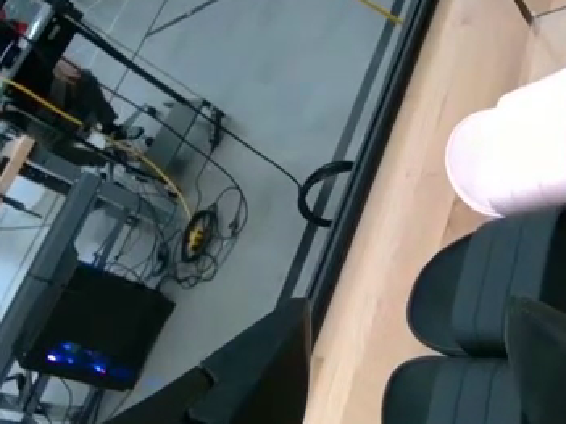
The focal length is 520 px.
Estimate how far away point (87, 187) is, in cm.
247.1
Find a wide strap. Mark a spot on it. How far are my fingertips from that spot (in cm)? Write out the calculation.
Where the fingertips would meet: pixel (404, 314), depth ≈ 11.0 cm
Wide strap: pixel (507, 249), depth ≈ 31.3 cm
Ahead = object depth - fingertip depth = 31.3 - 11.0 = 20.3 cm
Right of the fingertips ≈ 8.0 cm
Down from the fingertips ≈ -0.3 cm
Straight-line distance = √(ahead² + right² + down²) = √(20.3² + 8.0² + (-0.3)²) = 21.8 cm
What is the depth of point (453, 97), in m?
0.550
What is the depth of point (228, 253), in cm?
231.3
